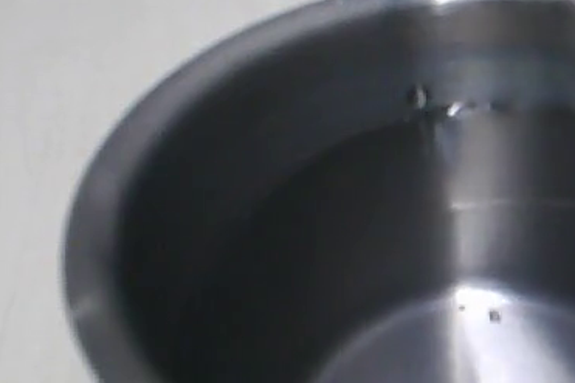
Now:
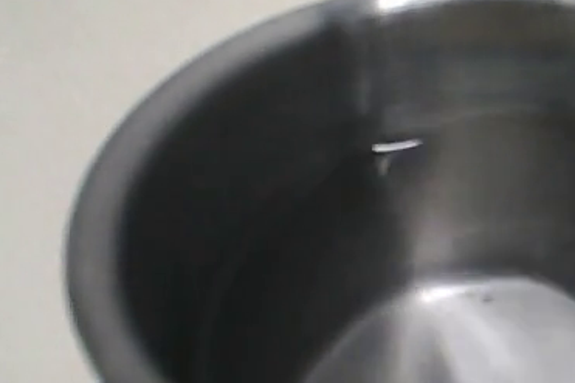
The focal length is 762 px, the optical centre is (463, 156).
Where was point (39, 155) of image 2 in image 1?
out of view
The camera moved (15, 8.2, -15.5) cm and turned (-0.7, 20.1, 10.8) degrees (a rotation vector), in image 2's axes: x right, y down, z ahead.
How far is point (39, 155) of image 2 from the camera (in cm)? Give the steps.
Same point in image 1: out of view, so can't triangulate
Depth ≈ 25.6 cm
